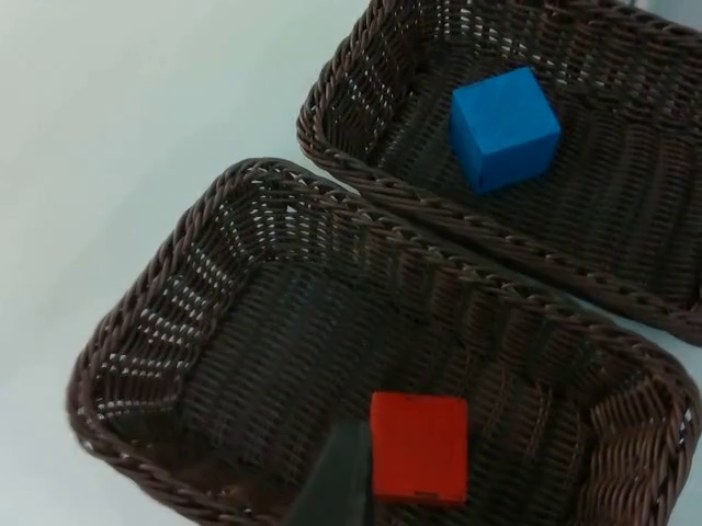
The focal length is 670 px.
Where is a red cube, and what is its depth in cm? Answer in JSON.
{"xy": [420, 430], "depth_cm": 33.3}
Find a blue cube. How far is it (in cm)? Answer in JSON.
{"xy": [506, 128], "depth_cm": 39.2}
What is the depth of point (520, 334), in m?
0.374
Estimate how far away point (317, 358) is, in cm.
40.2
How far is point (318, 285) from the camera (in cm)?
41.9
